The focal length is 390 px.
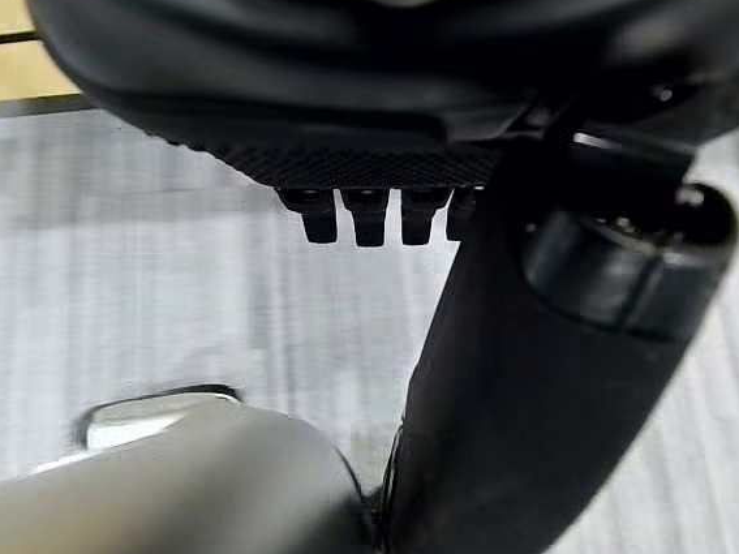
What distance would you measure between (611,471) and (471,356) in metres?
0.028

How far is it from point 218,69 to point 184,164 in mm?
735

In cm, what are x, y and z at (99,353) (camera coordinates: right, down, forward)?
(-41.3, 11.9, 63.2)

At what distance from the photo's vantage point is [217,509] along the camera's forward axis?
3.41 inches

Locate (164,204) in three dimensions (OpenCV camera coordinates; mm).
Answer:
(-339, -120, 686)

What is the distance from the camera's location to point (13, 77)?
593mm

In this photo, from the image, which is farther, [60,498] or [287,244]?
[287,244]

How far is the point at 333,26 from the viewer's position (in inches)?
1.78

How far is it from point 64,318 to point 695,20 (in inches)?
31.30

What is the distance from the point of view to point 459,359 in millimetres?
62

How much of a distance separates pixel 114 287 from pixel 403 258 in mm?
465

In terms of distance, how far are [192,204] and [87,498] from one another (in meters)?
0.668

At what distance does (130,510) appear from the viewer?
0.081m

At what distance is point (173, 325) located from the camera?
0.641 metres

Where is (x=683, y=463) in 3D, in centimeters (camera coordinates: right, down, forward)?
(50.9, 30.2, 60.7)

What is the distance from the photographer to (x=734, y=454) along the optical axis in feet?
2.000

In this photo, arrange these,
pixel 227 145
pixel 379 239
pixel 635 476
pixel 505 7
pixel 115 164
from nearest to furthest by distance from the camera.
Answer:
pixel 505 7
pixel 227 145
pixel 379 239
pixel 635 476
pixel 115 164

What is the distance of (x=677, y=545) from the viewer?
580 millimetres

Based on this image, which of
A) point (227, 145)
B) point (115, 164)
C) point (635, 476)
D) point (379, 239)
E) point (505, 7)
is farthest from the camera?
point (115, 164)

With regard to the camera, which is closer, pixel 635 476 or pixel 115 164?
pixel 635 476

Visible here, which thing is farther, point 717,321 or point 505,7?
point 717,321

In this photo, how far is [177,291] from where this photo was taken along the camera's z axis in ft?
2.143

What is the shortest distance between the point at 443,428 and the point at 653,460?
2.463 feet
